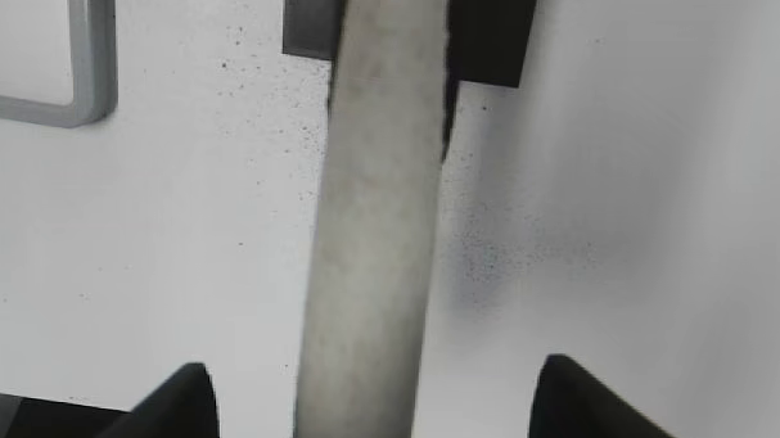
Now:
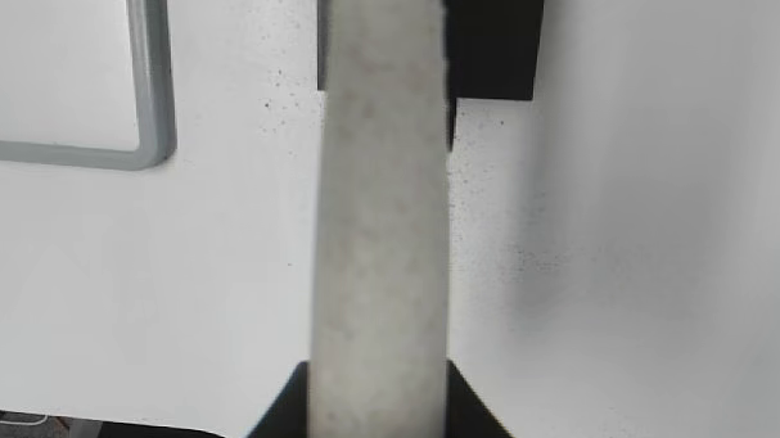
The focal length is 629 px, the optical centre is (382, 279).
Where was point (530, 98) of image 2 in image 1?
[516, 86]
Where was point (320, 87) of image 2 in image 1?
[286, 51]
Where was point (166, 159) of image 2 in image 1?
[104, 118]
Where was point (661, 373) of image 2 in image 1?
[621, 378]
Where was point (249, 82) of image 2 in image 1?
[205, 37]
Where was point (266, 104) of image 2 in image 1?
[223, 64]
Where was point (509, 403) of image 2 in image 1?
[465, 401]
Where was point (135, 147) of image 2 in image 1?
[68, 100]
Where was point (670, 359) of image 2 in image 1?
[632, 365]
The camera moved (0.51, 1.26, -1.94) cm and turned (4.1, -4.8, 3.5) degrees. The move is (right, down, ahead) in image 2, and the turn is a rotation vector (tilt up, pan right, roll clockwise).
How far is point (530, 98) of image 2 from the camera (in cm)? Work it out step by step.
In image 1: (516, 86)
Lens distortion: small
With the camera's turn undone = (516, 86) rotated by (-4.1, 4.8, -3.5) degrees = (558, 121)
Shift in x = 558 − 530 = 28 px
Pixels from centre = 558 − 382 = 176 px
Depth = (focal length × move right − pixels from centre × move ahead) ÷ shift = (629 × 0.51 − 176 × (-1.94)) ÷ 28 = (320.79 − (-341.44)) ÷ 28 = 662.23 ÷ 28 = 23.7 cm
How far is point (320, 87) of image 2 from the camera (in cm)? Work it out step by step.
In image 1: (286, 51)
Lens distortion: small
With the camera's turn undone = (286, 51) rotated by (-4.1, 4.8, -3.5) degrees = (329, 107)
Shift in y = 107 − 87 = 20 px
Pixels from centre = 107 − 279 = -172 px
Depth = (focal length × move down − pixels from centre × move ahead) ÷ shift = (629 × 1.26 − (-172) × (-1.94)) ÷ 20 = (792.54 − 333.68) ÷ 20 = 458.86 ÷ 20 = 22.9 cm
